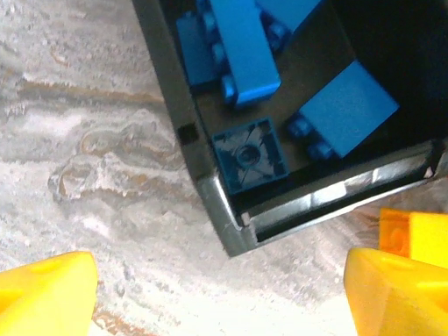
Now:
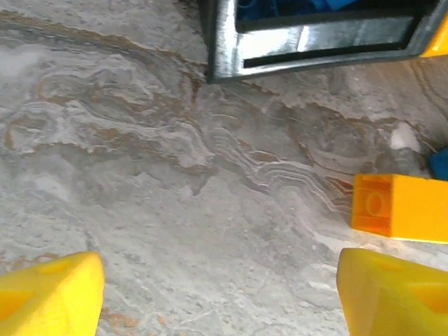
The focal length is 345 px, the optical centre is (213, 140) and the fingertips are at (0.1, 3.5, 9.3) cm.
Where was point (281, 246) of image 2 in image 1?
[302, 279]
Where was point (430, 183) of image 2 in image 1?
out of view
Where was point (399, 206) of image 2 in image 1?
[417, 240]
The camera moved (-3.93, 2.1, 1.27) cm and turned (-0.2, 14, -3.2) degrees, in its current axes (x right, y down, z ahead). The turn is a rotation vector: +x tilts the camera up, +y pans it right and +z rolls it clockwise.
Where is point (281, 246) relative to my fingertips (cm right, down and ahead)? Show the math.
Same point in image 1: (302, 279)
Lens distortion: small
Without the rotation = (302, 279) rotated by (0.2, -14, 3.2) degrees = (208, 276)
Parallax in x = 208 - 281 = -73 px
Pixels from centre = 208 - 213 = -5 px
Depth = (focal length * move right - pixels from centre * move ahead) / parallax = (345 * (-3.93) - (-5) * 1.27) / (-73) = (-1355.85 - (-6.35)) / (-73) = -1349.5 / (-73) = 18.5 cm
Right of the camera = (x - centre x) * depth / focal length = (281 - 213) * 18.5 / 345 = 3.6 cm
Down from the camera = (y - centre y) * depth / focal length = (246 - 140) * 18.5 / 345 = 5.7 cm
Offset = (right, down, depth) - fingertips = (3.6, 5.7, 18.5) - (0.1, 3.5, 9.3) = (3.5, 2.2, 9.2) cm
Is that point where the fingertips would close? no
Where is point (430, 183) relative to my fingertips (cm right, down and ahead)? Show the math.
Same point in image 1: out of view, so can't triangulate
Estimated depth ~ 17.5 cm
Right of the camera = (x - centre x) * depth / focal length = (430 - 213) * 17.5 / 345 = 11.0 cm
Down from the camera = (y - centre y) * depth / focal length = (183 - 140) * 17.5 / 345 = 2.2 cm
Offset = (right, down, depth) - fingertips = (11.0, 2.2, 17.5) - (0.1, 3.5, 9.3) = (10.9, -1.3, 8.2) cm
Is that point where the fingertips would close? no
